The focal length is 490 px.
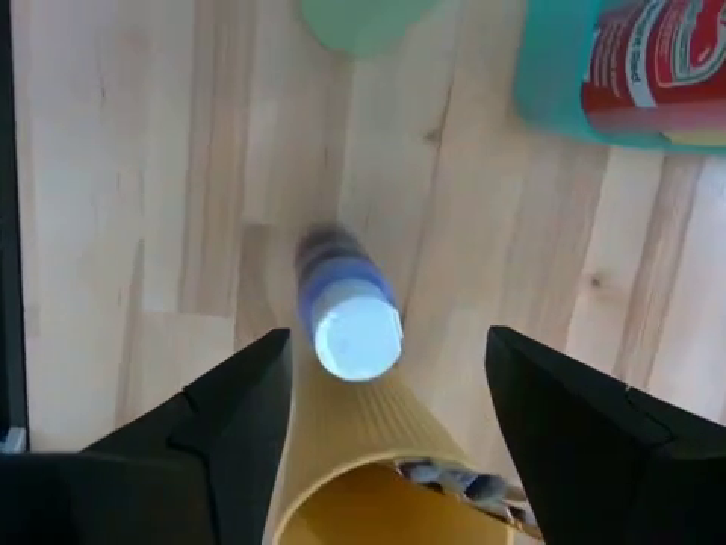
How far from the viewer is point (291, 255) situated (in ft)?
0.77

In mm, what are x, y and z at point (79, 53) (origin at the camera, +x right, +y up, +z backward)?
(-118, 91, -200)

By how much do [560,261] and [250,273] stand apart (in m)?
0.16

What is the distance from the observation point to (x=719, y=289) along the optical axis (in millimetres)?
278

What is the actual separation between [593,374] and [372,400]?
11.8 cm

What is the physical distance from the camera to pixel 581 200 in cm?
25.1

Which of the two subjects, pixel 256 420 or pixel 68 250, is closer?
pixel 256 420

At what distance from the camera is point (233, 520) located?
0.07m

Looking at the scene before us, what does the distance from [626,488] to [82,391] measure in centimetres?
24.6

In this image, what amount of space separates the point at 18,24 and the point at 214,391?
0.20 meters

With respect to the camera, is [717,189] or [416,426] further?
[717,189]

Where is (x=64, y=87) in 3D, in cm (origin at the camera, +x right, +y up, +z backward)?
(-12.5, 7.8, -20.2)

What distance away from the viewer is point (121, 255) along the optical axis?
0.734ft

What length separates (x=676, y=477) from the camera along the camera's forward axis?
0.184 ft

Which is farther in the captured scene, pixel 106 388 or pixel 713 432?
pixel 106 388

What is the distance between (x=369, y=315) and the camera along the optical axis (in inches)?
5.71

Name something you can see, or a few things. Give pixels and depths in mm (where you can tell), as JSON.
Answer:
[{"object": "white-capped bottle", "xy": [354, 333], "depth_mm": 145}, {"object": "tan cup", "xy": [357, 485]}]

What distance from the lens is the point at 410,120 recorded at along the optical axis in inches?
8.97
